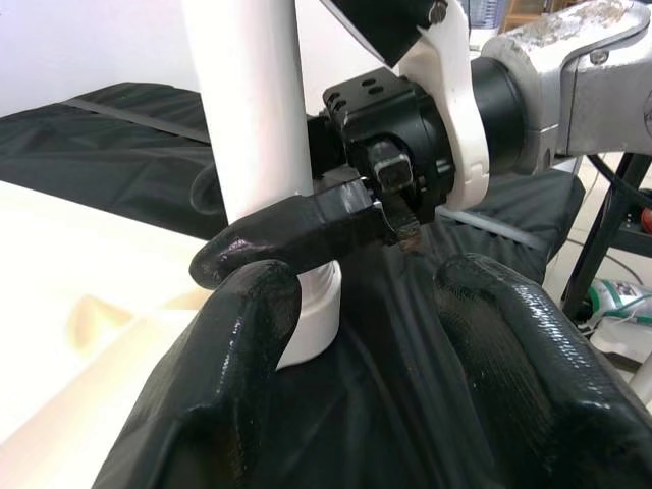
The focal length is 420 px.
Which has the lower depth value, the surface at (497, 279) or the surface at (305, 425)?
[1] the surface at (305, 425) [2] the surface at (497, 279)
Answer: [2] the surface at (497, 279)
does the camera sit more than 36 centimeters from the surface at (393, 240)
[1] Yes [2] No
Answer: [2] No
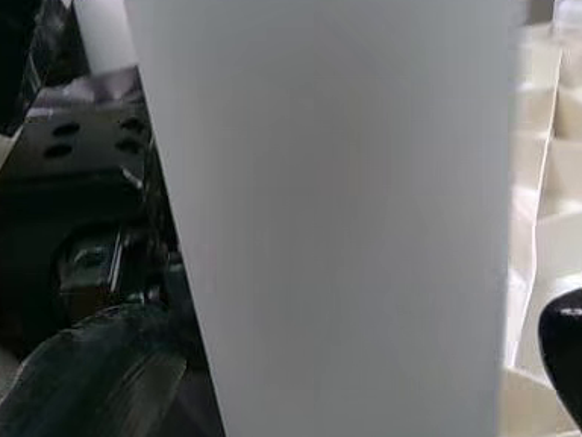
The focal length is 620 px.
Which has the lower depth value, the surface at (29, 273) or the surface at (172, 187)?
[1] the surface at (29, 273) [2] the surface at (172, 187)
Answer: [2] the surface at (172, 187)
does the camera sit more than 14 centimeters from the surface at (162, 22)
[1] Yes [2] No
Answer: [2] No
